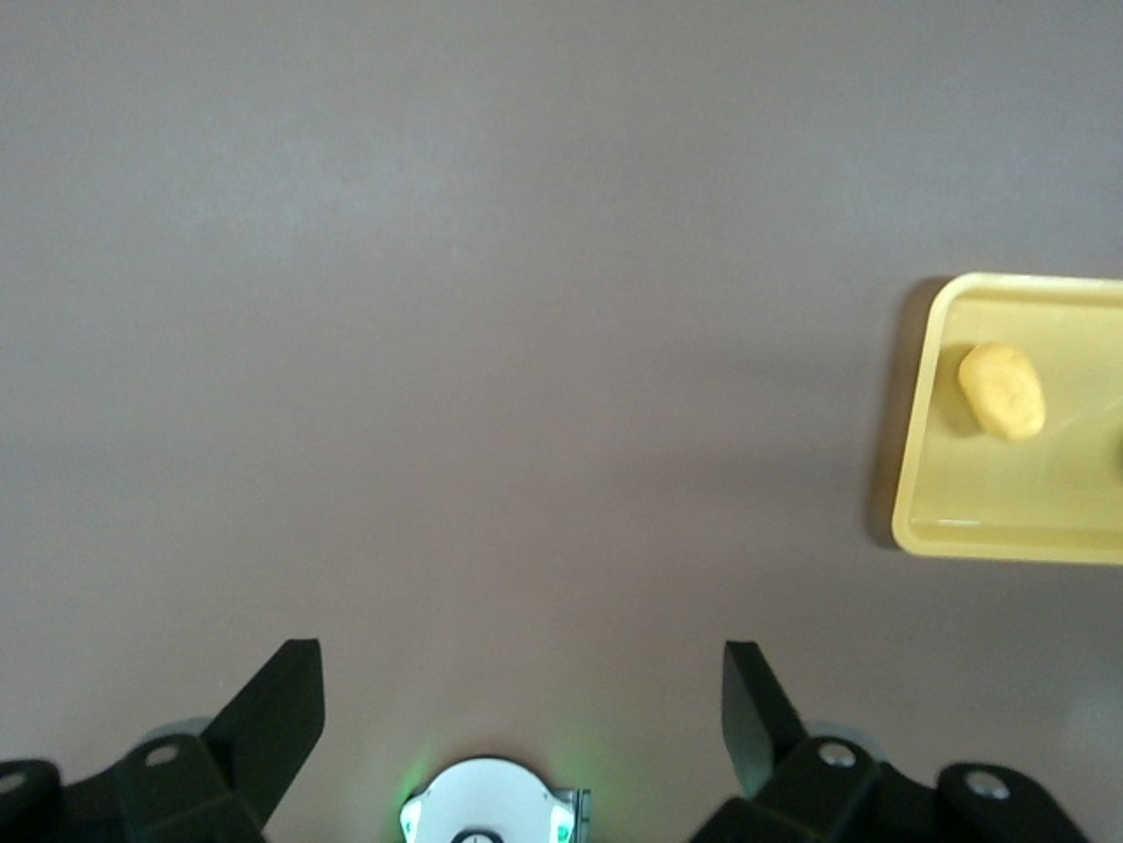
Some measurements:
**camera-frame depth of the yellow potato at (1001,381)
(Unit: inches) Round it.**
Approximately 23 inches

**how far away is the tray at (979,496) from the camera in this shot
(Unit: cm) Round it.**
Approximately 64 centimetres

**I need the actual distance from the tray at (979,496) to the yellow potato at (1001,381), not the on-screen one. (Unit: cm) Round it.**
Approximately 12 centimetres

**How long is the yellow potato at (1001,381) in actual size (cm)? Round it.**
Approximately 9 centimetres

